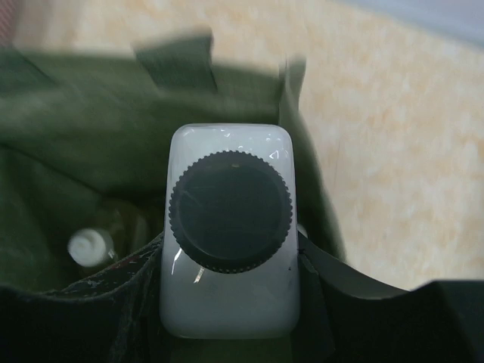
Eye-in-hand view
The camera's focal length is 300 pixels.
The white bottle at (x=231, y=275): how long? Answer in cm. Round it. 7 cm
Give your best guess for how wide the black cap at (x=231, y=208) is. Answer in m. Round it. 0.04 m
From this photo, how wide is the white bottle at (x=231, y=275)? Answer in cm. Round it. 4 cm
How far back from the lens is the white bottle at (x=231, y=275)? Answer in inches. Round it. 4 in
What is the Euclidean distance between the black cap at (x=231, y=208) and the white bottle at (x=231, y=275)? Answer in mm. 24 mm
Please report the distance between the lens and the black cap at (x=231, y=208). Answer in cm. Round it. 9 cm
